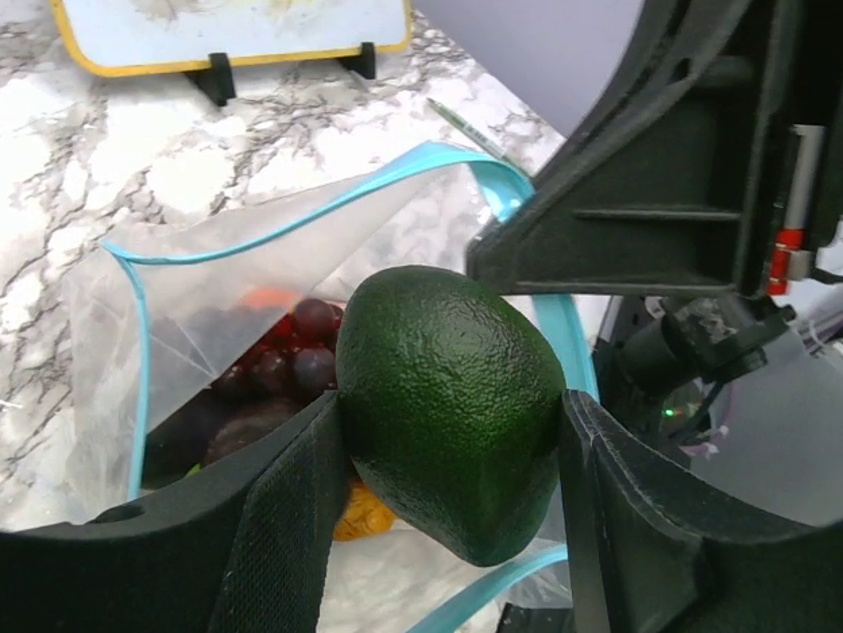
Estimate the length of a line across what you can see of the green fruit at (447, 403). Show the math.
True size ≈ 6.3 cm
Endpoints: (437, 539), (457, 274)
Size in pixels = √((457 − 437)² + (539 − 274)²) = 266 px
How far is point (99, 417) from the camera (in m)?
0.288
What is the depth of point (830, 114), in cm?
15.8
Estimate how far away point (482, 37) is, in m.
0.692
